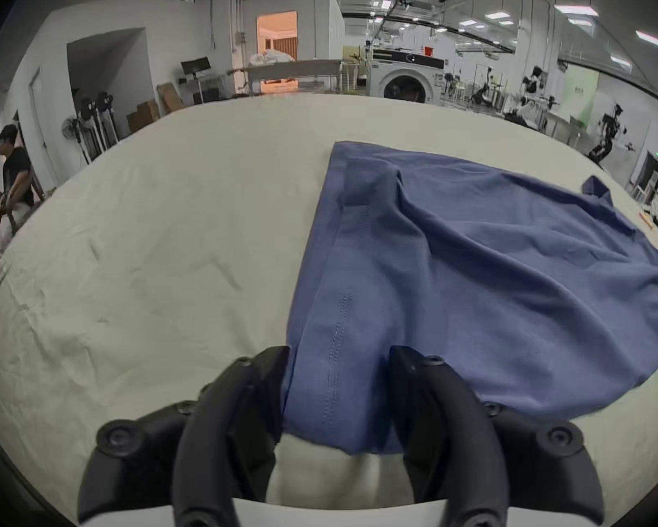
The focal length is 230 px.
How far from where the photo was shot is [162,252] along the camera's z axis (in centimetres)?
15.7

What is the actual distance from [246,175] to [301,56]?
274.21 inches

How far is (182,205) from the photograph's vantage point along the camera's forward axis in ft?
0.657

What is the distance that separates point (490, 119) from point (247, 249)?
0.940 metres

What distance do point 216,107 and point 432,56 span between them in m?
1.777

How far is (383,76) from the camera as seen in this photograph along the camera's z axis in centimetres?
137.7

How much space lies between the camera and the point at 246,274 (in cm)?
14.4

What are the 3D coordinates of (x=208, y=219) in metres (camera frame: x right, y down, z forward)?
(-0.105, -0.037, 0.182)

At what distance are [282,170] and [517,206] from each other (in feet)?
0.962

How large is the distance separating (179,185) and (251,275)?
0.605ft

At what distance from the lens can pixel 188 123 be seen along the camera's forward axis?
0.482 m

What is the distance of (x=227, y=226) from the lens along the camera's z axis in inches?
6.94

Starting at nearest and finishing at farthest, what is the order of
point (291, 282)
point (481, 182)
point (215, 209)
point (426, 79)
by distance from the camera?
point (291, 282) < point (215, 209) < point (481, 182) < point (426, 79)

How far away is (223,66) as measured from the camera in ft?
13.479

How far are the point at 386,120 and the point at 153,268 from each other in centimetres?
47.5

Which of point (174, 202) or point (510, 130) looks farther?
point (510, 130)

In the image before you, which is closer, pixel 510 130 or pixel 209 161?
pixel 209 161

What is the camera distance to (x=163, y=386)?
3.64 inches

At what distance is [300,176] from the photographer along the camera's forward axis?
0.231 meters

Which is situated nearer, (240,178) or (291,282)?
(291,282)

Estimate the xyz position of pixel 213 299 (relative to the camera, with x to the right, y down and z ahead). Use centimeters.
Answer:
(-7.1, 2.2, 13.1)

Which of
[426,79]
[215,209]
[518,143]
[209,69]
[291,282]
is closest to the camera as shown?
[291,282]

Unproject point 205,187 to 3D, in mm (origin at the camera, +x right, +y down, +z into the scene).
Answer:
(-136, -81, 222)
